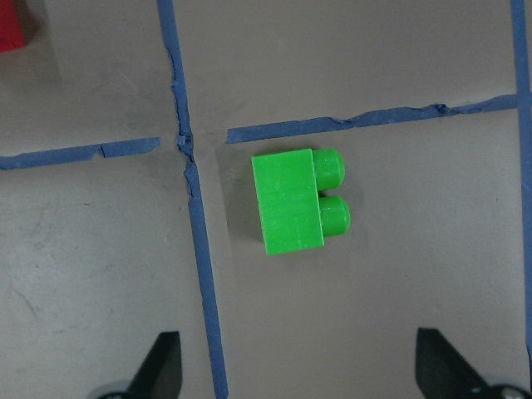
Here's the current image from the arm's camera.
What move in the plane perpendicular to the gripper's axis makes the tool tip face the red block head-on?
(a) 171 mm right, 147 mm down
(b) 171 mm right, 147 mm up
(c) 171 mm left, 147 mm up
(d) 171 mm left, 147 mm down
(c) 171 mm left, 147 mm up
